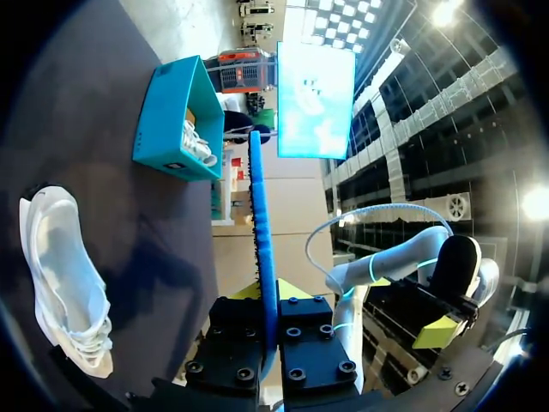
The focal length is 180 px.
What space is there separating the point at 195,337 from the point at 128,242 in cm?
51.2

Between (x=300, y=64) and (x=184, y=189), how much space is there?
1229 mm

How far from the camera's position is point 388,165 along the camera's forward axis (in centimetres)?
479.6

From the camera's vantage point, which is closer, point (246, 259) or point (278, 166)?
point (246, 259)

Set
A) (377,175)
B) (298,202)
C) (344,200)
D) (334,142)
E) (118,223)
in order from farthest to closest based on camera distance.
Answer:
1. (344,200)
2. (377,175)
3. (298,202)
4. (334,142)
5. (118,223)

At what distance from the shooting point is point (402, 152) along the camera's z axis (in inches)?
167.95

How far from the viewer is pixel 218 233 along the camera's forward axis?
7.370 feet

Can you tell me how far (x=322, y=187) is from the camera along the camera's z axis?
8.188 ft

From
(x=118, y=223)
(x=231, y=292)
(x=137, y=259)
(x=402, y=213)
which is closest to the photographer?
(x=118, y=223)

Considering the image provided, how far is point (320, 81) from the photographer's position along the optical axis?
1125 millimetres

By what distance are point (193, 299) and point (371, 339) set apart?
723.9cm

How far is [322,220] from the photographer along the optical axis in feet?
7.716

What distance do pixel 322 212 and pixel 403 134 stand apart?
4101 mm

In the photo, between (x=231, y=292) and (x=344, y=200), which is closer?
(x=231, y=292)

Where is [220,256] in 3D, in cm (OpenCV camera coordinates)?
(-65.2, 57.8, 217.6)

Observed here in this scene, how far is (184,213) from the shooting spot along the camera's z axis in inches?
24.81

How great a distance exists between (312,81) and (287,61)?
0.843 ft

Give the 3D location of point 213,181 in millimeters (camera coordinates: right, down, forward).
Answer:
(-652, -316, 1904)

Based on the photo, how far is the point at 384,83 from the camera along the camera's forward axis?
4023 mm

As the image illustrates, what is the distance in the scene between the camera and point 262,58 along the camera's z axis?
7.095 ft

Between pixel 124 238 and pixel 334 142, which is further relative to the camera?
pixel 334 142

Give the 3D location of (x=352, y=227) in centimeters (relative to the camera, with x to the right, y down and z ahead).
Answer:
(355.9, 78.3, 756.1)

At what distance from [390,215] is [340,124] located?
5061mm
